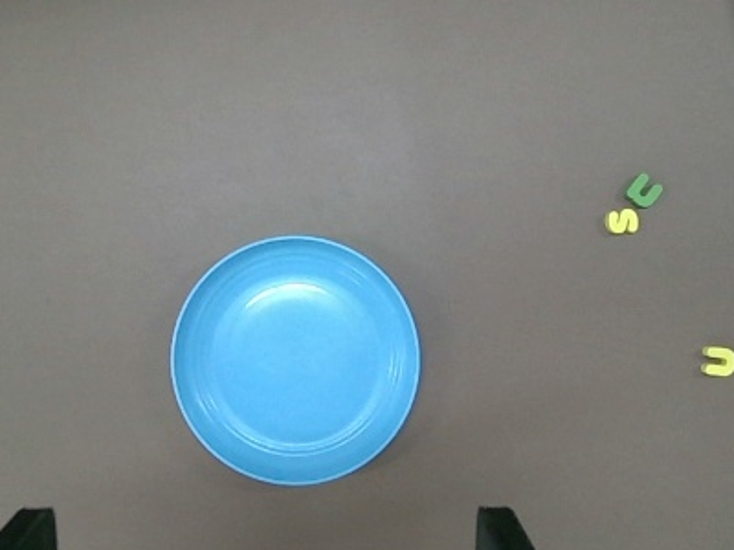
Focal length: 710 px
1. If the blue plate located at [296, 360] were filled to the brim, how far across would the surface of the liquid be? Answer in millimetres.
185 millimetres
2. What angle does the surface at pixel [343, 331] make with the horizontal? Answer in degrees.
1°
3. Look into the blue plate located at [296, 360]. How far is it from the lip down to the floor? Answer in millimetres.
16 millimetres
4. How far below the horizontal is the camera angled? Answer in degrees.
86°
